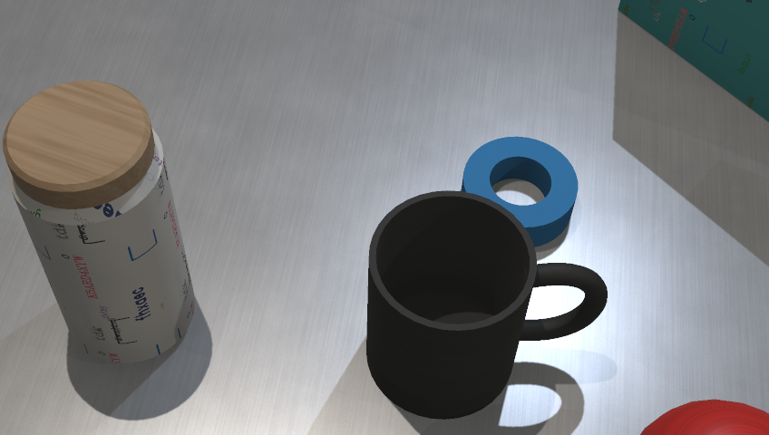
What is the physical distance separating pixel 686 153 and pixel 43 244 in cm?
34.7

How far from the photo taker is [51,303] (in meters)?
0.536

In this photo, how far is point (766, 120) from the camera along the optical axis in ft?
2.023

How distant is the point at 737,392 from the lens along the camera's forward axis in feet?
1.695

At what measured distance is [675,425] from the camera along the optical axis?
1.432ft

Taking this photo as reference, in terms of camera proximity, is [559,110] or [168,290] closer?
[168,290]

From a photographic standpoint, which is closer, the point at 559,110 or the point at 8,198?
the point at 8,198

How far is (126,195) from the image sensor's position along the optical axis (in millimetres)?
425

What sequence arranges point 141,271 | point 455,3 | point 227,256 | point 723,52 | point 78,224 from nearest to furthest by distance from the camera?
point 78,224, point 141,271, point 227,256, point 723,52, point 455,3

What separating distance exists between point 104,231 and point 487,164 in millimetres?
219

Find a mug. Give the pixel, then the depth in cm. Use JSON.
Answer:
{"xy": [459, 284], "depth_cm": 53.4}

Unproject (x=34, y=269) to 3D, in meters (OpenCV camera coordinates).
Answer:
(-0.175, 0.026, 0.547)

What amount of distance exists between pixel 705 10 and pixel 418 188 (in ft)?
0.628

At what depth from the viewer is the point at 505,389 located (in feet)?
1.688

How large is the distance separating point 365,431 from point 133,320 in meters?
0.116

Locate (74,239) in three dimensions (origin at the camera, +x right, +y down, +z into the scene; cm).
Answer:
(-12.1, 0.9, 42.8)

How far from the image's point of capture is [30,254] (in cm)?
55.2

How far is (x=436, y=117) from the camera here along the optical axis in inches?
24.13
